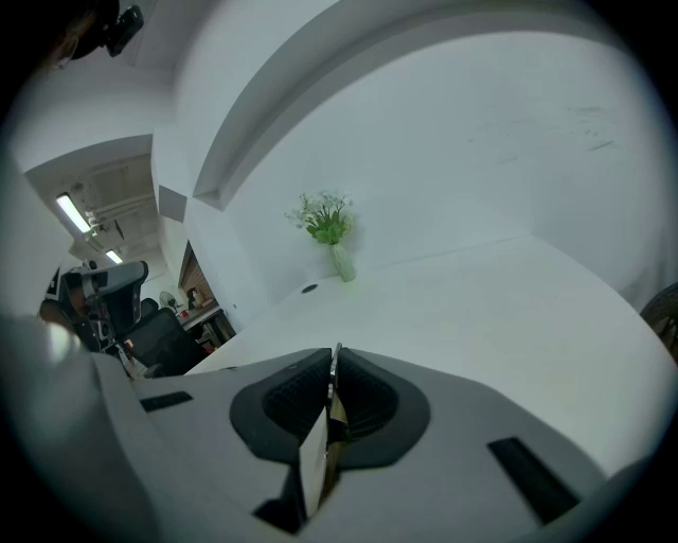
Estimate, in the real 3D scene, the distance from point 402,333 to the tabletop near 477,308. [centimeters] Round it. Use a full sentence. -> The tabletop near 477,308 lies at a distance from point 402,333 of about 13 cm.
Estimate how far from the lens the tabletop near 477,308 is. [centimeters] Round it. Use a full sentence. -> From the lens, the tabletop near 477,308 is about 20 cm away.
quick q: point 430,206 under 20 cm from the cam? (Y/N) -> N
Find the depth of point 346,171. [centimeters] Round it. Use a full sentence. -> The distance from the camera to point 346,171 is 45 cm.
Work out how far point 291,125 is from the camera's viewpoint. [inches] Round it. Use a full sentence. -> The camera is separated from point 291,125 by 18 in.
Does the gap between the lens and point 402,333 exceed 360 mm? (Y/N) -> N
